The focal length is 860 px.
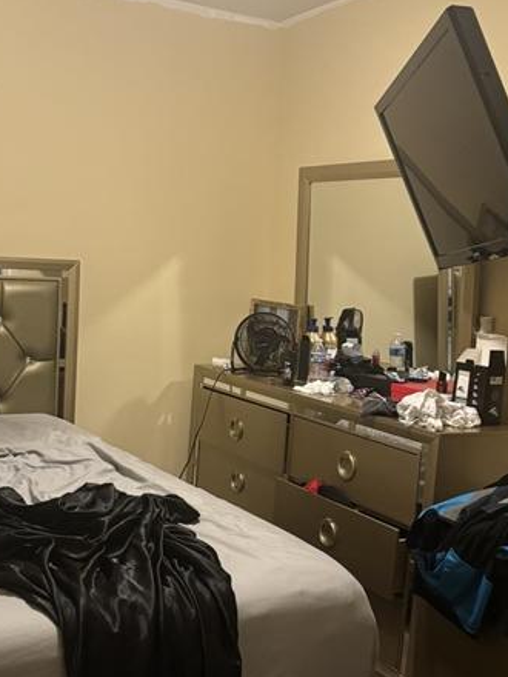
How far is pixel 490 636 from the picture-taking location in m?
2.33

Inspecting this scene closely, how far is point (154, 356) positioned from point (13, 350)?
0.74 metres

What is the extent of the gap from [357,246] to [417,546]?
158 cm

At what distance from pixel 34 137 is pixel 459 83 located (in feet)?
6.46

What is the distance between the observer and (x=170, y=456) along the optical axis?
4.06m

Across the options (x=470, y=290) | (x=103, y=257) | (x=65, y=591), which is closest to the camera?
(x=65, y=591)

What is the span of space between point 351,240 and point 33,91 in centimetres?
149

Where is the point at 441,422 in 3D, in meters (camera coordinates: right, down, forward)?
(0.58, 0.26, 2.74)

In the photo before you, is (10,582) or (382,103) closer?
(10,582)

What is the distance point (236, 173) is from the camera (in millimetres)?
4147

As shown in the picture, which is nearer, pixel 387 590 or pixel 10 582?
pixel 10 582

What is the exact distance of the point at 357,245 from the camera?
369 centimetres

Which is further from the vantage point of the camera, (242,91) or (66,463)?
(242,91)

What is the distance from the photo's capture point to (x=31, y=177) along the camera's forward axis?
362 cm

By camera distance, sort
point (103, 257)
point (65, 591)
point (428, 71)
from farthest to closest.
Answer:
point (103, 257), point (428, 71), point (65, 591)

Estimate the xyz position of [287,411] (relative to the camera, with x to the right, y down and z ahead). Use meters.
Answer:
(0.12, 0.27, 3.25)

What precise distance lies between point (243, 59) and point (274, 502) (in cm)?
212

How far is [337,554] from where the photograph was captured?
9.53 ft

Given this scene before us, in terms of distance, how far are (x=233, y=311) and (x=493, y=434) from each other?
1730 millimetres

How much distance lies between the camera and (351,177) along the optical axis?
373 centimetres

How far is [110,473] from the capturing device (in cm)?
259

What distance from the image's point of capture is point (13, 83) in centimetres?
354

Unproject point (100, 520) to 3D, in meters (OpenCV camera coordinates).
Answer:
(-0.37, 0.44, 2.05)
